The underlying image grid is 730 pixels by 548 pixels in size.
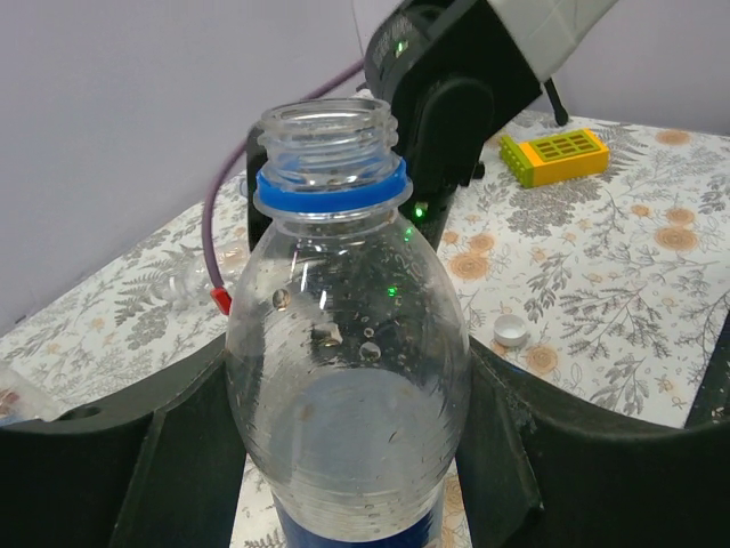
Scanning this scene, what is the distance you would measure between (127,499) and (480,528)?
75 millimetres

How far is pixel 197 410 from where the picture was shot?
9.1cm

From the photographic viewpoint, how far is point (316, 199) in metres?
0.079

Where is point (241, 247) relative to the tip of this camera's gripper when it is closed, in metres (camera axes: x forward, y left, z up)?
(0.478, 0.159, 0.061)

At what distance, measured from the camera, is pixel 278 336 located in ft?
0.288

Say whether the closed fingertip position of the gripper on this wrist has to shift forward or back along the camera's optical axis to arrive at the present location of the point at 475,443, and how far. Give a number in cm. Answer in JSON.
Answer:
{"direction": "back", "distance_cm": 4.5}

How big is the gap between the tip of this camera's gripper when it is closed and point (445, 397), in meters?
0.058

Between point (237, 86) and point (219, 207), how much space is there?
0.706ft

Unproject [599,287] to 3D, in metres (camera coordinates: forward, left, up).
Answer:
(0.453, -0.248, -0.009)

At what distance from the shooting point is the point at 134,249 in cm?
68.2

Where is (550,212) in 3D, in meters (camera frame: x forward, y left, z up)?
(0.548, -0.239, 0.080)

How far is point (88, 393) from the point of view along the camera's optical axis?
49.2 centimetres

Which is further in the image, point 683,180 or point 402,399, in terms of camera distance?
point 683,180

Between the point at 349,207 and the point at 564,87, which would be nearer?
the point at 349,207

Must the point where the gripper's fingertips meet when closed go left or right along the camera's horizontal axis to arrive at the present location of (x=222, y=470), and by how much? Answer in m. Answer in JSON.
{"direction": "left", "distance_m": 0.031}

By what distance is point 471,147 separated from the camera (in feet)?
0.682

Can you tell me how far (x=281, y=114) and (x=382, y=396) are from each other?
0.057m

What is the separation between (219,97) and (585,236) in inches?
23.39

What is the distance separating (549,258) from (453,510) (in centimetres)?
29.1

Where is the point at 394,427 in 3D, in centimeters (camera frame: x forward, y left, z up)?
(9.0, -0.8, -3.0)

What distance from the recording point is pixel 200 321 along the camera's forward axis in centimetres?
53.8

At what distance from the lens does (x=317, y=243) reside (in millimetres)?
84

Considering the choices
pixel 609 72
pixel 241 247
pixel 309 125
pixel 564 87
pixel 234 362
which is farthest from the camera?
pixel 564 87

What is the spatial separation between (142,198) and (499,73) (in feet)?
2.078

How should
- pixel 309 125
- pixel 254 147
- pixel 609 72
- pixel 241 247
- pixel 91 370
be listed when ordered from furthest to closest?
1. pixel 609 72
2. pixel 241 247
3. pixel 91 370
4. pixel 254 147
5. pixel 309 125

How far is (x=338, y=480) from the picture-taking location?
9.3cm

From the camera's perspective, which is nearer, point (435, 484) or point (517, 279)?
point (435, 484)
